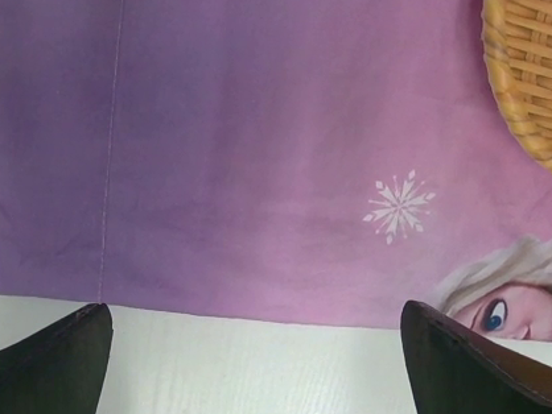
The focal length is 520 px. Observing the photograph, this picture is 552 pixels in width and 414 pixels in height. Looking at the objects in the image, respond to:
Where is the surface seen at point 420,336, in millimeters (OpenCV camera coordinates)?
(37, 33, 131)

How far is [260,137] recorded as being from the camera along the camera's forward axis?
22.7cm

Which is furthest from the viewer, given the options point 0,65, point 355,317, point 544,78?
point 355,317

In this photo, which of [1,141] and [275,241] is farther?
[275,241]

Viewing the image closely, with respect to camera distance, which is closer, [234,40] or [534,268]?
[234,40]

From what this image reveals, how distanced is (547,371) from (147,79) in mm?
175

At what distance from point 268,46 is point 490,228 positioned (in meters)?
0.14

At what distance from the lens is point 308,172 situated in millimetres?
236

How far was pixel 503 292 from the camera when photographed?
27.2cm

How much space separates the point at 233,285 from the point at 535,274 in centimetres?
15.8

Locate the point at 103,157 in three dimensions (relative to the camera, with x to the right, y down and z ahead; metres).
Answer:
(-0.073, -0.021, 0.218)

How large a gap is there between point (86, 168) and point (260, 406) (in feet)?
0.52

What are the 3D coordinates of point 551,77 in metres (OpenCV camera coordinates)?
(0.117, -0.055, 0.229)

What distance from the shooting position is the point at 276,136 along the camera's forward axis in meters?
0.23

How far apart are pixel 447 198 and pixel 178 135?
13.0 centimetres

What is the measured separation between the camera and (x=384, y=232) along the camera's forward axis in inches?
9.95

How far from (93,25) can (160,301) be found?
0.12m

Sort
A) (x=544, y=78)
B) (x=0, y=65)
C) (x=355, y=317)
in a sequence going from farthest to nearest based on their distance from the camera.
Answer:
(x=355, y=317)
(x=544, y=78)
(x=0, y=65)

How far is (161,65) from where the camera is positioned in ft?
0.69

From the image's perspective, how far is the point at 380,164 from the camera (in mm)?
241

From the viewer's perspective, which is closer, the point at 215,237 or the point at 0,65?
the point at 0,65

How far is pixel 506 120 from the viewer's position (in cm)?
22.5

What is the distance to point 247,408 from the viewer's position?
0.910 ft
